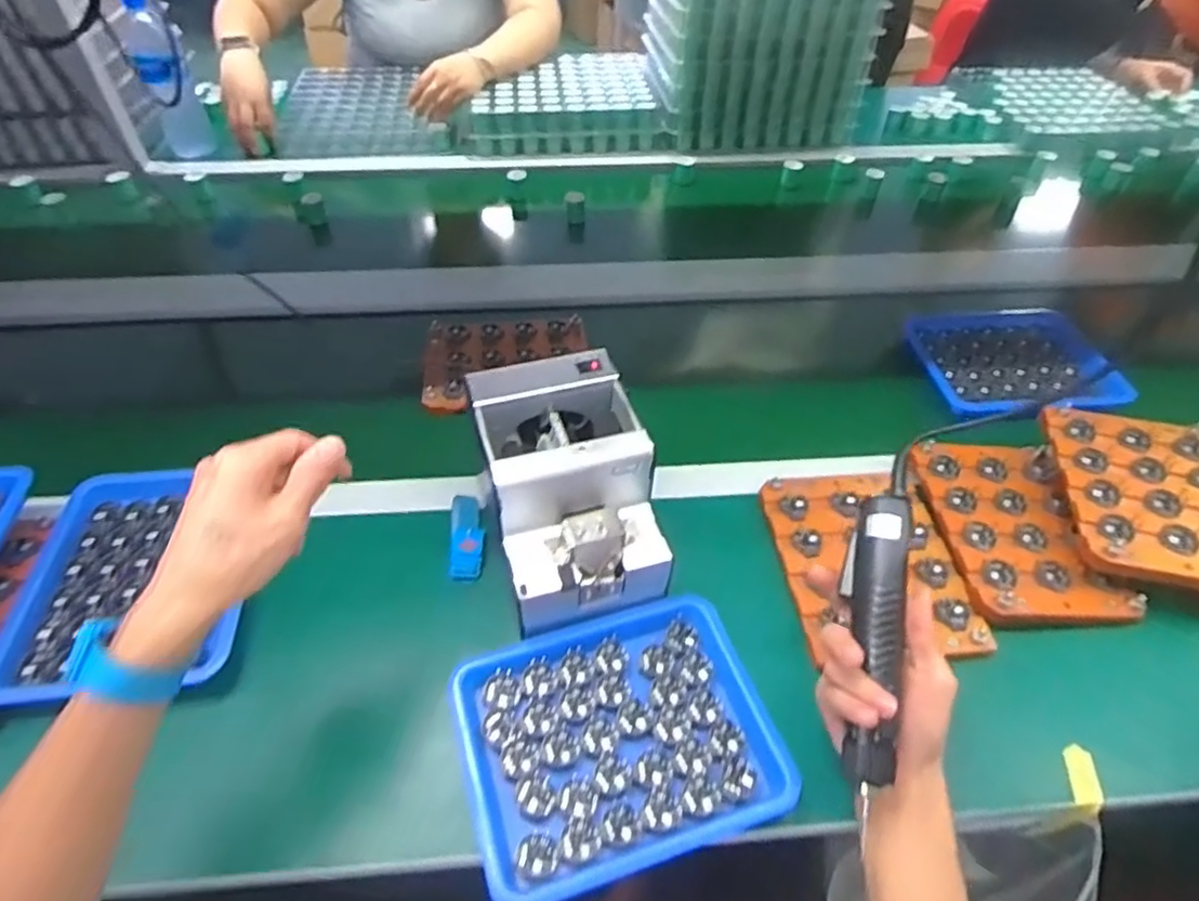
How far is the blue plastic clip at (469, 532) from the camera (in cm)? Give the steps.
Opposite edges: (469, 496), (465, 580)
Physical span ≈ 7.6 cm
Apparent span = sqrt((469 - 465)^2 + (580 - 496)^2) = 84 px
Focal length ≈ 690 px
Distance = focal length * physical span / apparent span = 690 * 7.6 / 84 = 62.4 cm
